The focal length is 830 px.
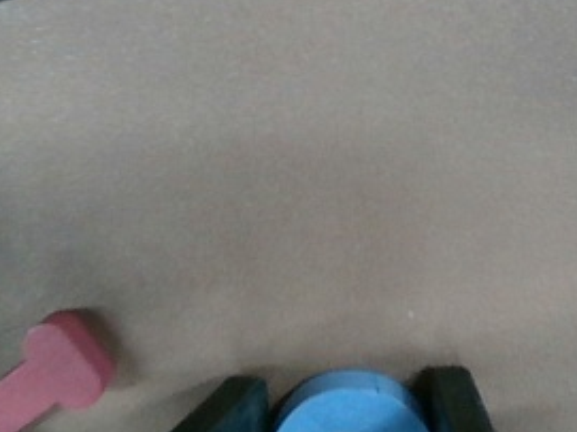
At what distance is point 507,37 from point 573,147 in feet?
0.078

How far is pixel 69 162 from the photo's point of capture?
156 millimetres

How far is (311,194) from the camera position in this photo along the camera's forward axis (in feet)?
0.501

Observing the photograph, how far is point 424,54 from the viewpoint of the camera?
0.477 ft

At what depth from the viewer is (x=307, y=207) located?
153mm

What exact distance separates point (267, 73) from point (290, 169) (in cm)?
1.8

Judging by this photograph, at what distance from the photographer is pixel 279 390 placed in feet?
0.528

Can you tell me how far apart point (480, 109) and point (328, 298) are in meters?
0.045

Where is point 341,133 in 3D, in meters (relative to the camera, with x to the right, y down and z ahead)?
(0.010, -0.015, 0.150)

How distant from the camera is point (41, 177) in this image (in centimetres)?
15.7

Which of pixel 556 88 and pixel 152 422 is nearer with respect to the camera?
pixel 556 88

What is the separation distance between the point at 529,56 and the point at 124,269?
8.4 cm

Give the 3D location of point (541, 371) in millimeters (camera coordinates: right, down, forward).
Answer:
(48, 29, 155)

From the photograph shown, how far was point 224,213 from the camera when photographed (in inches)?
6.11

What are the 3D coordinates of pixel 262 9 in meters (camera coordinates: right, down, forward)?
(-0.005, -0.037, 0.147)

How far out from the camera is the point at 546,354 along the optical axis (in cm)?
15.4

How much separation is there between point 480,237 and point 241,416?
0.053 m

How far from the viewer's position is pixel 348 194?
0.499 ft
